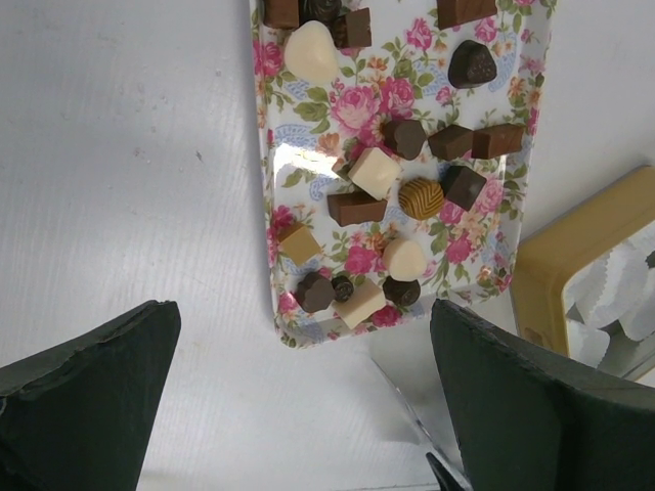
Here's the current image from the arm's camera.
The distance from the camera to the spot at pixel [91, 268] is 10.2 in.
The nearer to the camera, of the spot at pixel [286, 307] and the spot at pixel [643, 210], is the spot at pixel [286, 307].
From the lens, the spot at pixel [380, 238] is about 13.1 in away.
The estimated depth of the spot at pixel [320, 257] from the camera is 12.5 in.
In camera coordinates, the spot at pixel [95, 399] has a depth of 3.6 in.
